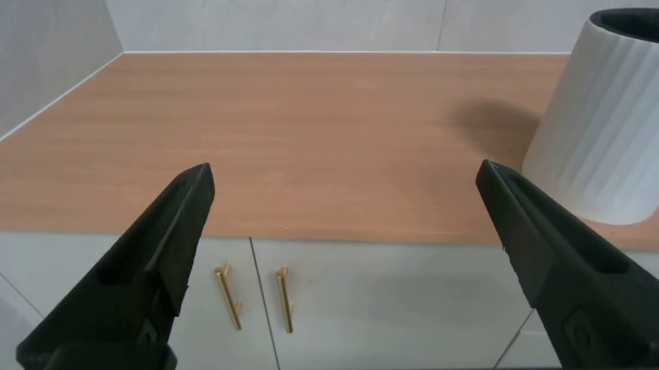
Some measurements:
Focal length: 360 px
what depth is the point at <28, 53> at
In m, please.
0.632 meters

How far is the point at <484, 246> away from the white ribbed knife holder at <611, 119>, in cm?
19.0 centimeters

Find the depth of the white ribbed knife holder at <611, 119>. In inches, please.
14.7 inches

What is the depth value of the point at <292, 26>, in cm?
86.6 centimeters

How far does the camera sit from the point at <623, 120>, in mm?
366 millimeters

